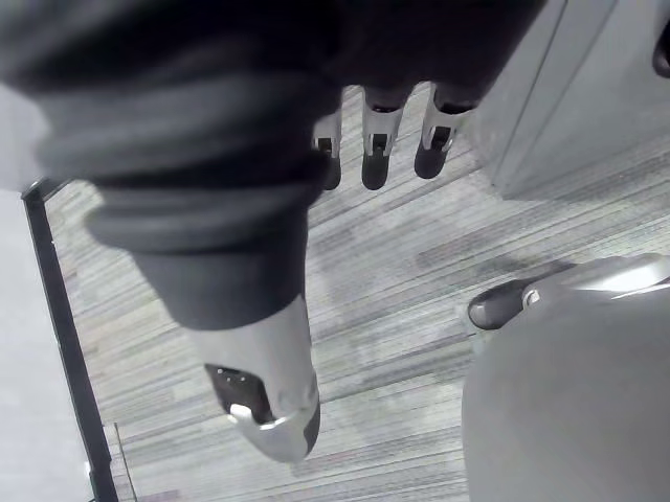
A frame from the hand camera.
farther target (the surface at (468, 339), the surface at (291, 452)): The surface at (468, 339).
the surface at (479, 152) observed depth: 0.55 meters.
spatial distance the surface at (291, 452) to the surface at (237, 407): 0.02 meters.
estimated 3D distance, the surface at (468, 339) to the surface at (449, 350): 0.04 meters.
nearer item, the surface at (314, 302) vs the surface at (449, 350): The surface at (449, 350).
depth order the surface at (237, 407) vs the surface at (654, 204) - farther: The surface at (654, 204).
